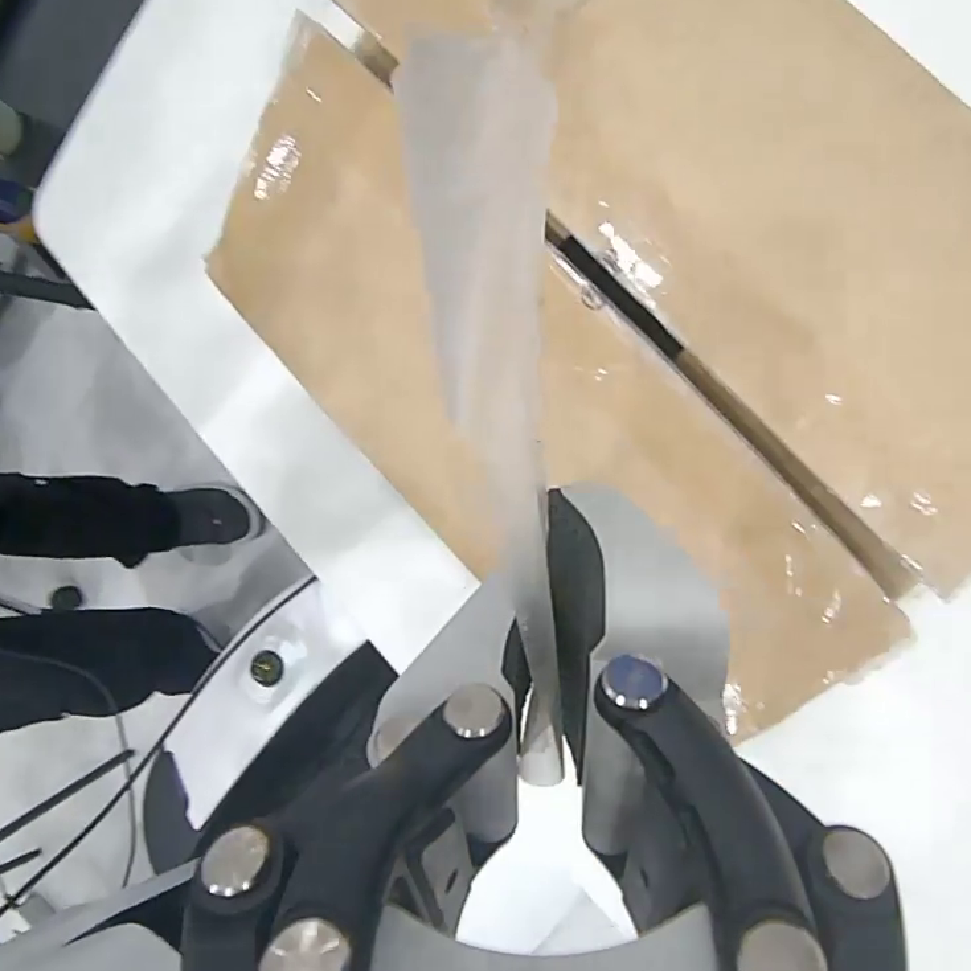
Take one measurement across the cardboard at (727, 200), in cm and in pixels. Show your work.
Actual size ≈ 12.0 cm
Edge pixels: (634, 289), (893, 42)
Size in the image = sqrt((893 - 634)^2 + (289 - 42)^2) = 358 px
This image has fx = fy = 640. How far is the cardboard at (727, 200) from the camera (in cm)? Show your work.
Distance = focal length * actual size / size in the image = 640 * 12.0 / 358 = 21.5 cm
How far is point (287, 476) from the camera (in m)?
0.483
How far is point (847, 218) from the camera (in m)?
0.207
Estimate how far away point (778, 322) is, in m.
0.210
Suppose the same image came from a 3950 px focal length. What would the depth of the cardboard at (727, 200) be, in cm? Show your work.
Distance = focal length * actual size / size in the image = 3950 * 12.0 / 358 = 132.4 cm
